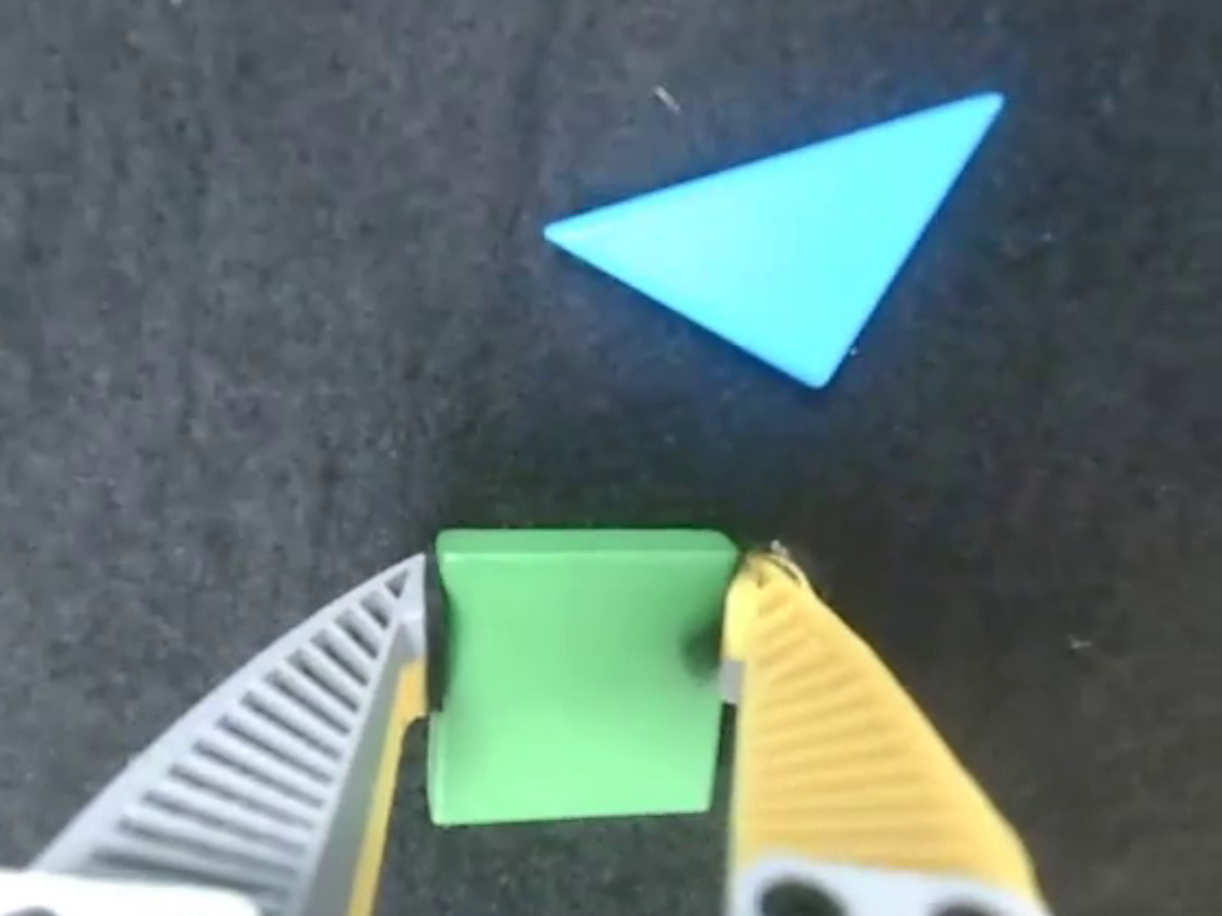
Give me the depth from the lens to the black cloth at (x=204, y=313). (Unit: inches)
About 4.4 inches.
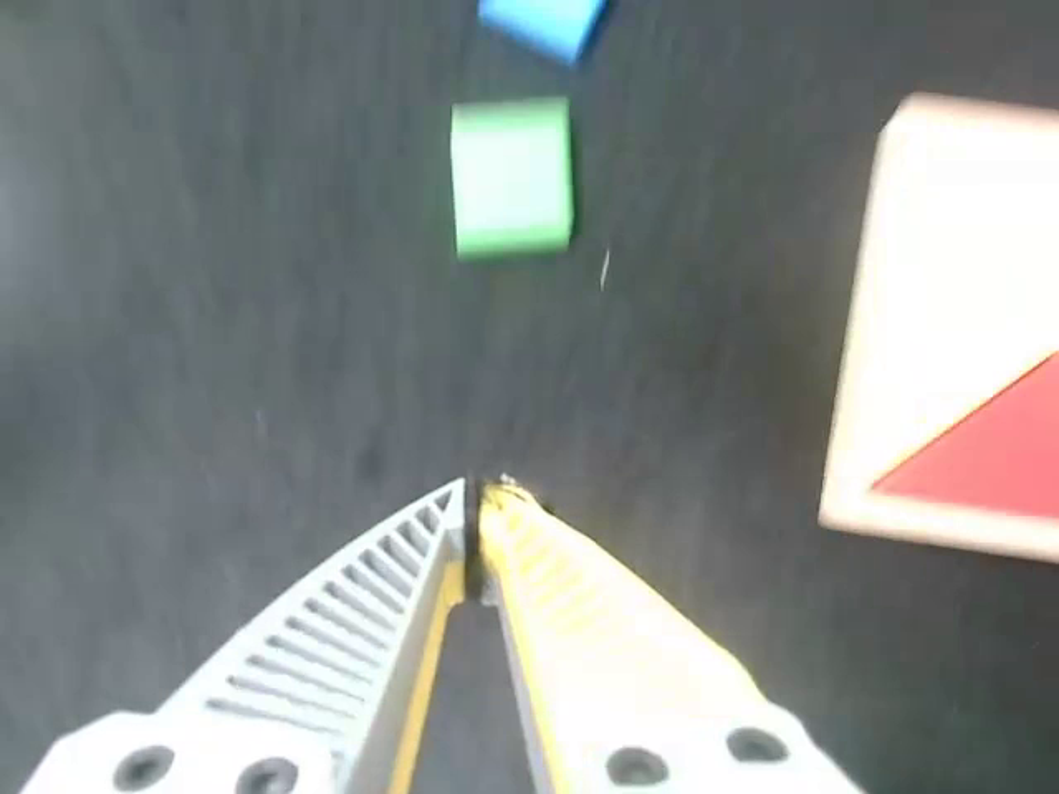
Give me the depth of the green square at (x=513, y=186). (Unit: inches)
About 9.1 inches.
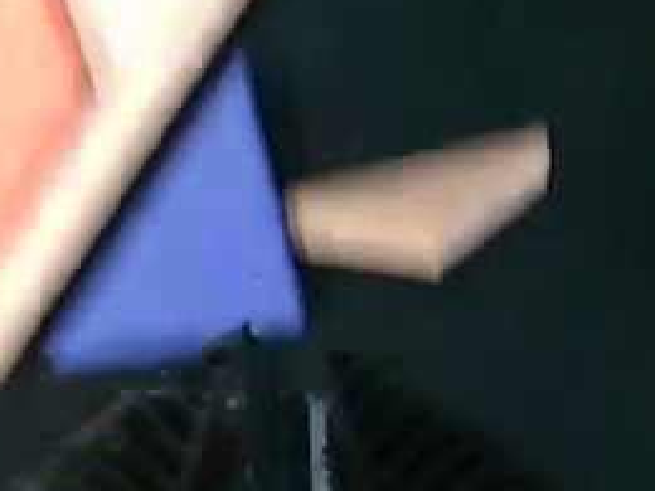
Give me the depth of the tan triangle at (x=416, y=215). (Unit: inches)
About 7.9 inches.
